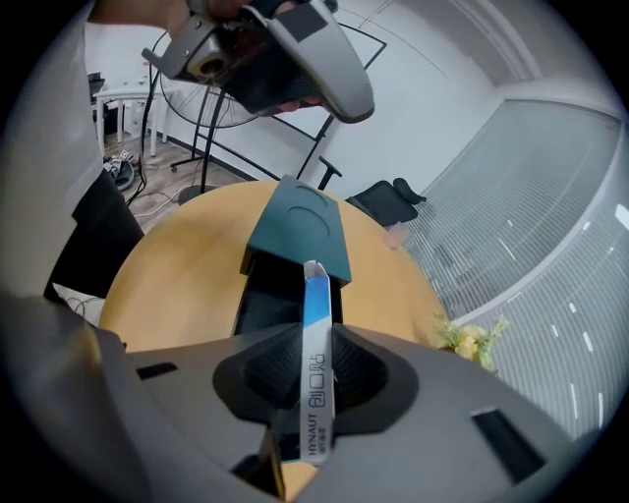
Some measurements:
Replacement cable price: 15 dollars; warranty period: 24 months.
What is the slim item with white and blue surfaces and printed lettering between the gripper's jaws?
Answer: It is a box of adhesive bandages.
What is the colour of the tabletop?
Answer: The tabletop is a light, yellowish brown.
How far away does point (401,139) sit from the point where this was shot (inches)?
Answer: 38.4
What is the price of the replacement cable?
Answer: 15 dollars.
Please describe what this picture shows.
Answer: The picture is a wide-angle view of an indoor room in which a gripper holds a slim package over a round table, with a dark green box on the table and another handheld device above it.
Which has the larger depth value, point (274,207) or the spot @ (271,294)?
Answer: point (274,207)
